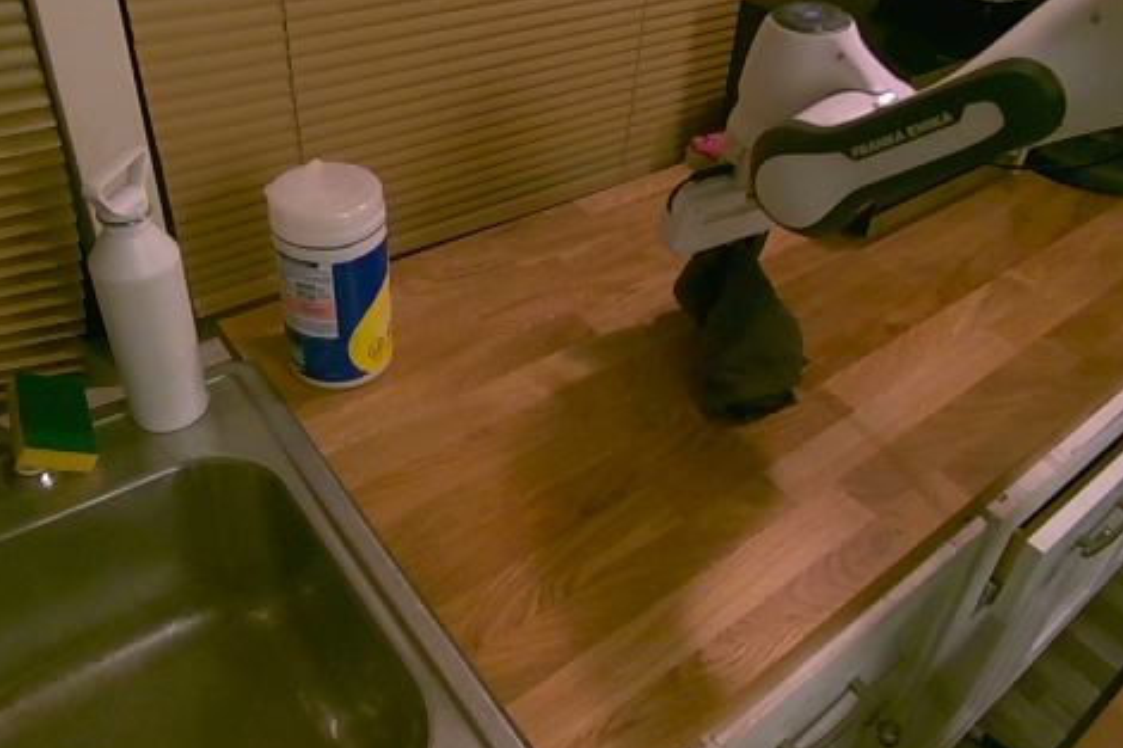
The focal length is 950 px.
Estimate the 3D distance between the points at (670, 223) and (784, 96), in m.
0.17
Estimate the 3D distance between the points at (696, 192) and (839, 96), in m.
0.17
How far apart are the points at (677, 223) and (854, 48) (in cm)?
23.3
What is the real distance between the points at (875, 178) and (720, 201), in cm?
22.3
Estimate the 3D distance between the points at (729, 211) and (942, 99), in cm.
31.0
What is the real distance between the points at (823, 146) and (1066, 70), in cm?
17.6
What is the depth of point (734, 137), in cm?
89.5
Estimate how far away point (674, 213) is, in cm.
92.1
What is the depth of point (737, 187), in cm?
91.7
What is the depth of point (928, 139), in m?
0.67
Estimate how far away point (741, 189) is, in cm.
91.9
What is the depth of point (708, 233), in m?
0.94
